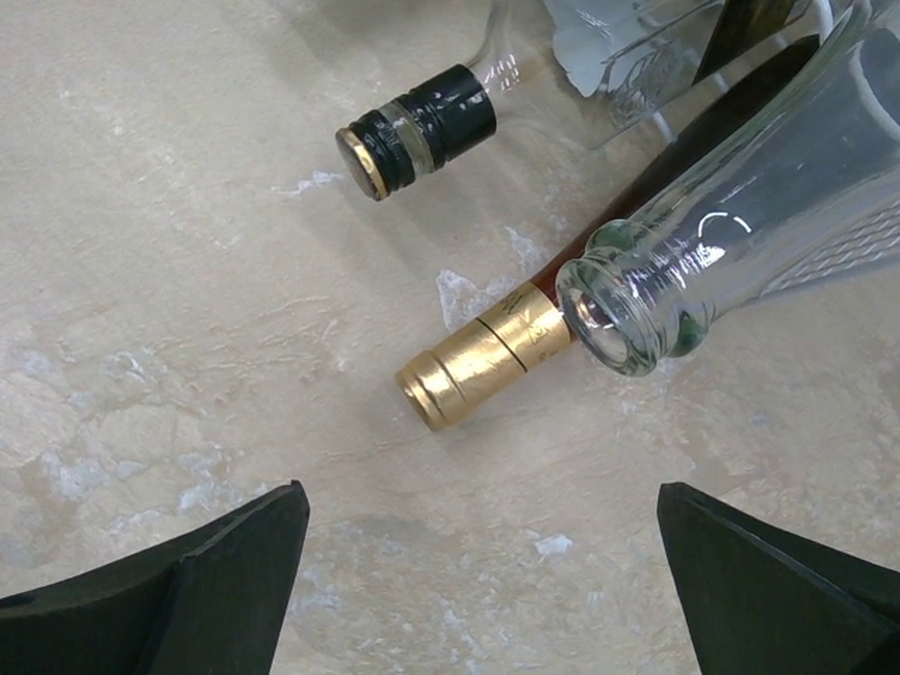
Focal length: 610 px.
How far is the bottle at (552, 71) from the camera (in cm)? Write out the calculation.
Physical span ≈ 14.1 cm
Edge pixels: (356, 120), (712, 33)
Span in the image = √((712 - 356)² + (120 - 33)²) = 366 px
Distance from the camera = focal length · physical span / span in the image = 610 · 14.1 / 366 = 23.5 cm
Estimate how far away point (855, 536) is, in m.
0.302
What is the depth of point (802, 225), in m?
0.130
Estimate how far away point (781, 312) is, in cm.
30.4
